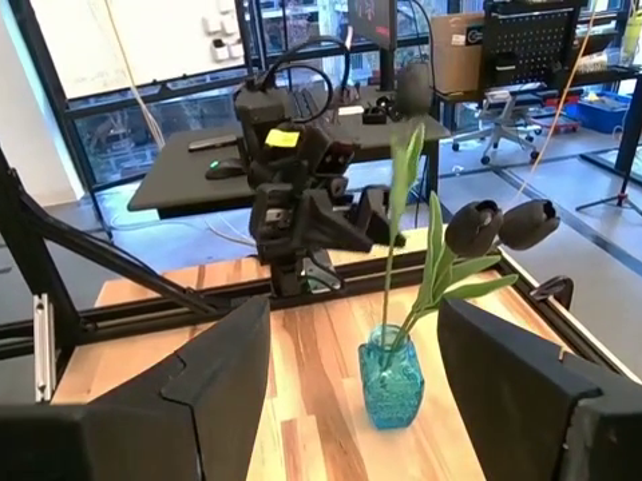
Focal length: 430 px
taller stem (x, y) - (399,201)
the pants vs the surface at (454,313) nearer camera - Pants not found
